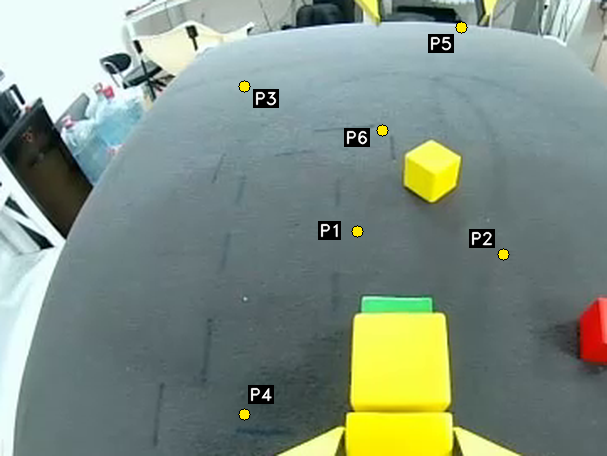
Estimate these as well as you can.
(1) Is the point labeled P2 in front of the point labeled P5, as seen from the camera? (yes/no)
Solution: yes
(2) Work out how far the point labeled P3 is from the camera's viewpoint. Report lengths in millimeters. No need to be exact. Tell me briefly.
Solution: 457 millimeters, roughly.
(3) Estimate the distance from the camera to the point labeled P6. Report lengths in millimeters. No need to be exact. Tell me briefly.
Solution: That's 330 millimeters.
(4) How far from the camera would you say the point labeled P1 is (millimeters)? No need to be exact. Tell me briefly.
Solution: I'd estimate 252 millimeters.
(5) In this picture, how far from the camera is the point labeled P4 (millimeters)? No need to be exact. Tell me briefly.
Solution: 183 millimeters or so.
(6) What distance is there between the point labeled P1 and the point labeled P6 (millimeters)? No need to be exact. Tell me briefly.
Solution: 130 millimeters or so.
